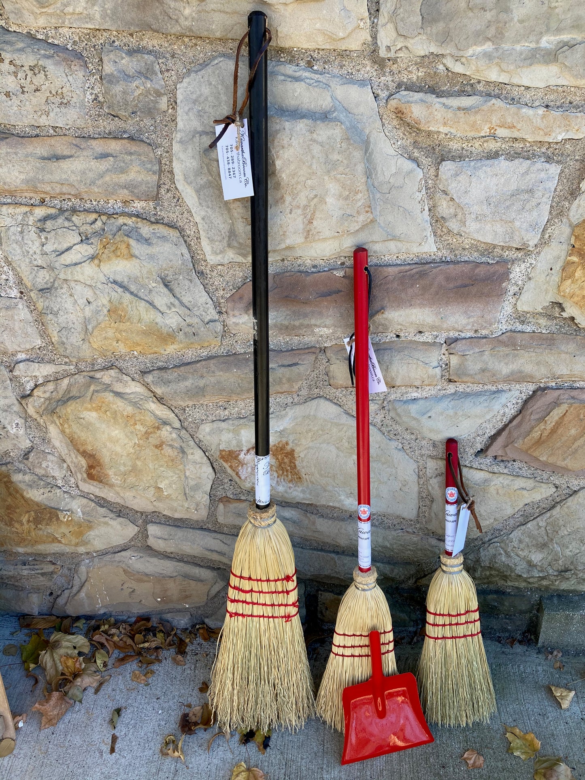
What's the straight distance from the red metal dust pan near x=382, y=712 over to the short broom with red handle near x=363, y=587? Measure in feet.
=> 0.8 feet
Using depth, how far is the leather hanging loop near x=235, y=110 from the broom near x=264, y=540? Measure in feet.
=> 2.6 feet
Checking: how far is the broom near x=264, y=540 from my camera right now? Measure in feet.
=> 5.4 feet
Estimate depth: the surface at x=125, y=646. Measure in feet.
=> 6.2 feet
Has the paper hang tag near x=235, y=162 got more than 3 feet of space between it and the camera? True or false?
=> True
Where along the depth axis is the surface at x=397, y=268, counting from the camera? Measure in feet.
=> 5.2 feet
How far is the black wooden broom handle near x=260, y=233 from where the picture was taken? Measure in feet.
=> 4.9 feet
